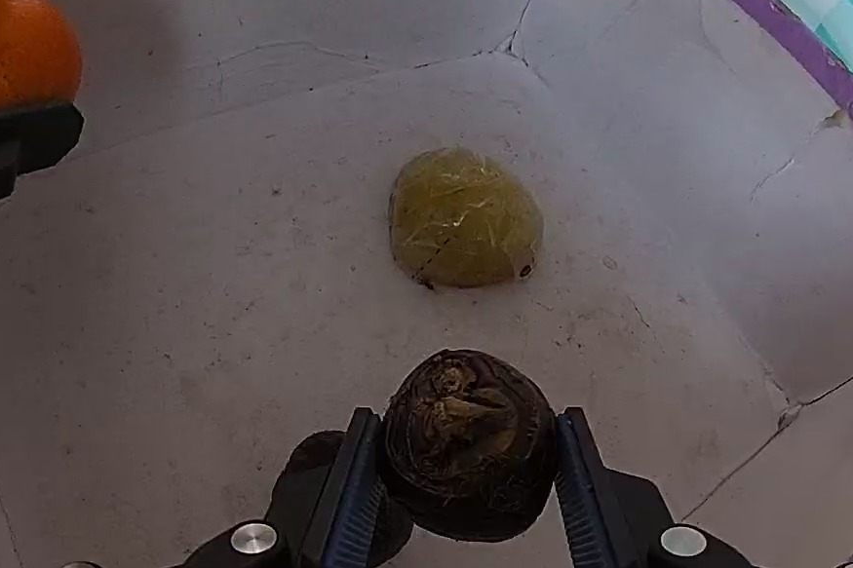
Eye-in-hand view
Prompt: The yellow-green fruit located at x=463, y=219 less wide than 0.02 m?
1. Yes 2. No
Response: 2. No

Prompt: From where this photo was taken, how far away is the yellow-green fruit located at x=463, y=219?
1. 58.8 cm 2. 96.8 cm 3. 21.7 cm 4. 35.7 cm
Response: 3. 21.7 cm

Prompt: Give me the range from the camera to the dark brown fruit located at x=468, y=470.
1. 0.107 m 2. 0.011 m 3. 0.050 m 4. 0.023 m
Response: 1. 0.107 m

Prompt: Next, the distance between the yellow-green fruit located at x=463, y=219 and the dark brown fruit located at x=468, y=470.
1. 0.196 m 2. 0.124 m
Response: 2. 0.124 m

